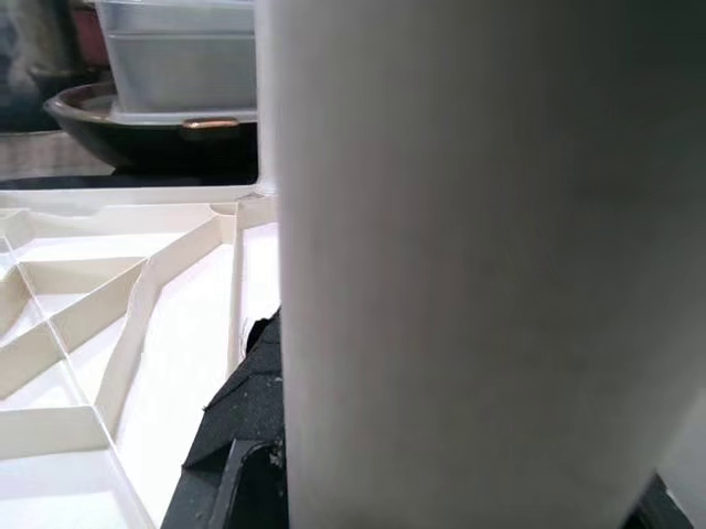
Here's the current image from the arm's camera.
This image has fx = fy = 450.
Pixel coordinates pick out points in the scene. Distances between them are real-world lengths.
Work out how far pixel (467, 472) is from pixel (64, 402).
169 millimetres
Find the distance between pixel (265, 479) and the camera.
63 millimetres
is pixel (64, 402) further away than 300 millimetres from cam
no
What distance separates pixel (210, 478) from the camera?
61 millimetres
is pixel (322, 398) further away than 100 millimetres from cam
no
